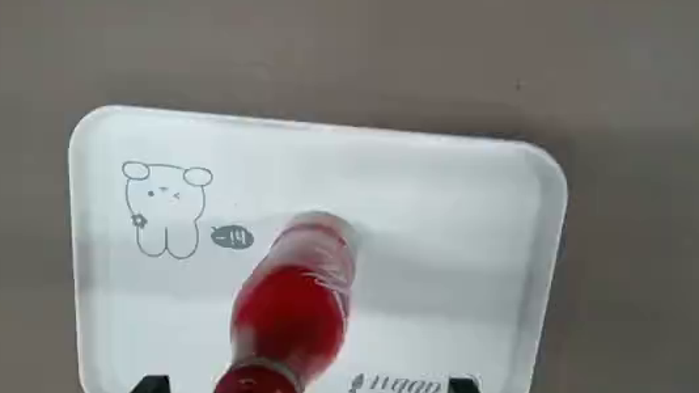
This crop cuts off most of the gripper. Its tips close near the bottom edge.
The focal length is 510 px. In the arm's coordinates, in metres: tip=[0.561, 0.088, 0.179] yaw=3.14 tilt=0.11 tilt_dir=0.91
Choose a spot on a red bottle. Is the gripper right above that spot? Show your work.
Red bottle: pixel (291, 304)
Going straight down, the gripper lands at: (328, 321)
Gap right in the picture ~ -0.015 m
Gap up in the picture ~ 0.008 m
Picture right, in the arm's axes = (cos(yaw), sin(yaw)) = (cos(3.14), sin(3.14)) = (-1.000, 0.002)
Picture up, in the arm's axes = (-sin(yaw), cos(yaw)) = (-0.002, -1.000)
Move = gap right * picture right + gap up * picture up = -0.015 * (-1.000, 0.002) + 0.008 * (-0.002, -1.000) = (0.015, -0.008) m
New position = tip + move = (0.561, 0.088) + (0.015, -0.008) = (0.576, 0.080) m
Length of the move = sqrt(0.015**2 + (-0.008)**2) = 0.017 m
Lined up (within 0.02 m)? 0.017 < 0.02, so yes
